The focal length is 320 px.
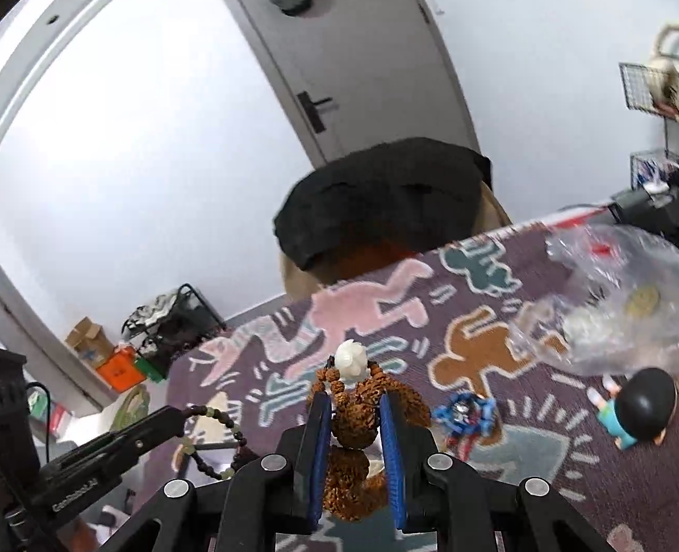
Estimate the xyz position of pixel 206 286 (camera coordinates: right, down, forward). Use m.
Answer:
(-0.839, 0.048, 1.920)

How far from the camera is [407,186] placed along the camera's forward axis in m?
0.632

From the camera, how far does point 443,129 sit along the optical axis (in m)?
1.528

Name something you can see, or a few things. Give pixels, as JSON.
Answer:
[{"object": "chunky brown seed bracelet", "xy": [355, 425]}, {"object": "white bead", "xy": [351, 360]}, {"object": "small black-haired figurine", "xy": [638, 404]}, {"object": "crumpled clear plastic bag", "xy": [625, 310]}]

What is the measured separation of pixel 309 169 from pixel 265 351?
4.198 feet

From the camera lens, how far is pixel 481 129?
4.637 feet

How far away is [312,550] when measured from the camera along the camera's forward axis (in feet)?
0.773

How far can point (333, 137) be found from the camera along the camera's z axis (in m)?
1.529

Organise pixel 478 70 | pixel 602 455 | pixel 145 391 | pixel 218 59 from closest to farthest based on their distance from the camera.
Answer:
pixel 602 455 → pixel 478 70 → pixel 218 59 → pixel 145 391

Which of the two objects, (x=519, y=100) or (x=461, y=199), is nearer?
(x=461, y=199)

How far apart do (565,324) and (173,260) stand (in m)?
1.980

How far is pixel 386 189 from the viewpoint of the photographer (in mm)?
658

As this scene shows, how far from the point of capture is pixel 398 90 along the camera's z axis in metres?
1.413

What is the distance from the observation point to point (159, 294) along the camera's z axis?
1907mm

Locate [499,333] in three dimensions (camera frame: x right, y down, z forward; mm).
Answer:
(198, 68, 360)

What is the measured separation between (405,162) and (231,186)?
1235 mm

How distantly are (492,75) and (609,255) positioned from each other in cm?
115.3

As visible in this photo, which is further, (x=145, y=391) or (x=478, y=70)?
(x=145, y=391)
